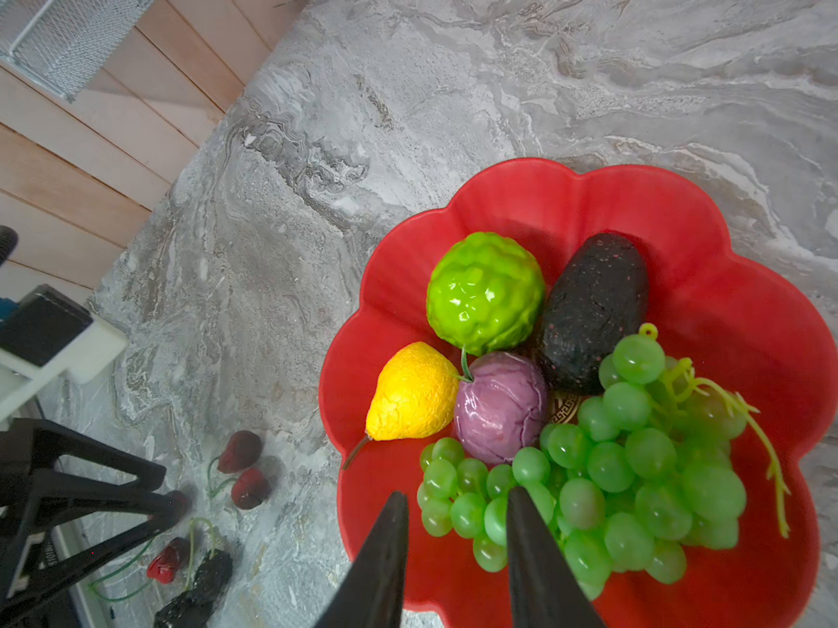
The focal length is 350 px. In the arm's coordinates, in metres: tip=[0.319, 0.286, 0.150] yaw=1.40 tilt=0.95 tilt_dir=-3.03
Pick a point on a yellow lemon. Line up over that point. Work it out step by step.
Yellow lemon: pixel (412, 399)
Where the gripper would land: (532, 489)
Error right in the image ≈ -0.055 m
Error up in the image ≈ 0.045 m
Image right, in the arm's axes = (cos(yaw), sin(yaw)) = (cos(1.40), sin(1.40)) = (0.170, 0.985)
Image up, in the arm's axes = (-sin(yaw), cos(yaw)) = (-0.985, 0.170)
Move = error right × image right + error up × image up = -0.055 × (0.170, 0.985) + 0.045 × (-0.985, 0.170) = (-0.054, -0.047) m
Goal = tip + move = (0.319, 0.286) + (-0.054, -0.047) = (0.265, 0.239) m
Distance to move = √((-0.054)² + (-0.047)²) = 0.072 m
Lined up before moving (within 0.02 m)? 0.072 ≥ 0.02, so no
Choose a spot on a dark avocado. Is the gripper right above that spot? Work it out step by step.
Dark avocado: pixel (594, 313)
Where the gripper would land: (532, 489)
Error right in the image ≈ 0.048 m
Error up in the image ≈ 0.076 m
Image right, in the arm's axes = (cos(yaw), sin(yaw)) = (cos(1.40), sin(1.40)) = (0.170, 0.985)
Image up, in the arm's axes = (-sin(yaw), cos(yaw)) = (-0.985, 0.170)
Move = error right × image right + error up × image up = 0.048 × (0.170, 0.985) + 0.076 × (-0.985, 0.170) = (-0.067, 0.060) m
Goal = tip + move = (0.319, 0.286) + (-0.067, 0.060) = (0.252, 0.346) m
Distance to move = √((-0.067)² + 0.060²) = 0.090 m
Lined up (within 0.02 m)? 0.090 ≥ 0.02, so no
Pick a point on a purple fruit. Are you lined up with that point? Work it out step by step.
Purple fruit: pixel (499, 416)
Where the gripper would land: (532, 489)
Error right in the image ≈ -0.004 m
Error up in the image ≈ 0.033 m
Image right, in the arm's axes = (cos(yaw), sin(yaw)) = (cos(1.40), sin(1.40)) = (0.170, 0.985)
Image up, in the arm's axes = (-sin(yaw), cos(yaw)) = (-0.985, 0.170)
Move = error right × image right + error up × image up = -0.004 × (0.170, 0.985) + 0.033 × (-0.985, 0.170) = (-0.033, 0.002) m
Goal = tip + move = (0.319, 0.286) + (-0.033, 0.002) = (0.286, 0.288) m
Distance to move = √((-0.033)² + 0.002²) = 0.033 m
Lined up (within 0.02 m)? 0.033 ≥ 0.02, so no
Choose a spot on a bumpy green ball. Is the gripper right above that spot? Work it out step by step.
Bumpy green ball: pixel (485, 293)
Where the gripper would land: (532, 489)
Error right in the image ≈ -0.003 m
Error up in the image ≈ 0.089 m
Image right, in the arm's axes = (cos(yaw), sin(yaw)) = (cos(1.40), sin(1.40)) = (0.170, 0.985)
Image up, in the arm's axes = (-sin(yaw), cos(yaw)) = (-0.985, 0.170)
Move = error right × image right + error up × image up = -0.003 × (0.170, 0.985) + 0.089 × (-0.985, 0.170) = (-0.088, 0.012) m
Goal = tip + move = (0.319, 0.286) + (-0.088, 0.012) = (0.231, 0.298) m
Distance to move = √((-0.088)² + 0.012²) = 0.089 m
Lined up (within 0.02 m)? 0.089 ≥ 0.02, so no
